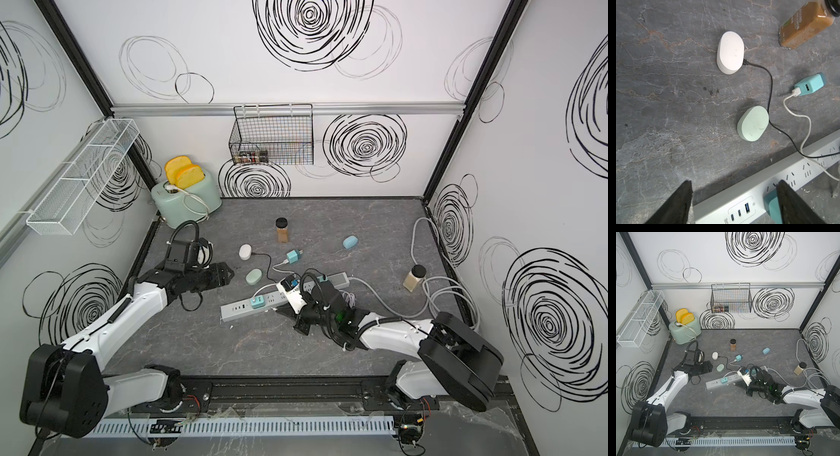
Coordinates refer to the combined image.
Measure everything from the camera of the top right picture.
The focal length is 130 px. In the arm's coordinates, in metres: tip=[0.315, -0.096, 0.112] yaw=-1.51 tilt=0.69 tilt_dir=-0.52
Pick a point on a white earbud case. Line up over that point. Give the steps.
White earbud case: pixel (730, 52)
Spot straight below the gripper: (705, 155)
Error right in the image: about 0.031 m
Error up in the image: about 0.145 m
Image right, in the arm's axes = (cos(yaw), sin(yaw)) = (cos(-1.51), sin(-1.51)) = (0.061, -0.998)
Image up, in the arm's axes = (-sin(yaw), cos(yaw)) = (0.998, 0.061)
Move = error right * image right + error up * image up = 0.031 * (0.061, -0.998) + 0.145 * (0.998, 0.061) = (0.147, -0.022) m
New position = tip + move = (0.315, -0.096) + (0.147, -0.022) = (0.462, -0.118) m
Distance to move = sqrt(0.147^2 + (-0.022)^2) = 0.149 m
Lined up already (within 0.02 m)? 0.149 >= 0.02, so no
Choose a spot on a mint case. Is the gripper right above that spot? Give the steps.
Mint case: pixel (753, 123)
Spot straight below the gripper: (705, 155)
Error right in the image: about 0.070 m
Error up in the image: about 0.044 m
Image right, in the arm's axes = (cos(yaw), sin(yaw)) = (cos(-1.51), sin(-1.51)) = (0.061, -0.998)
Image up, in the arm's axes = (-sin(yaw), cos(yaw)) = (0.998, 0.061)
Move = error right * image right + error up * image up = 0.070 * (0.061, -0.998) + 0.044 * (0.998, 0.061) = (0.048, -0.067) m
New position = tip + move = (0.315, -0.096) + (0.048, -0.067) = (0.363, -0.163) m
Distance to move = sqrt(0.048^2 + (-0.067)^2) = 0.082 m
Lined up (within 0.02 m)? 0.082 >= 0.02, so no
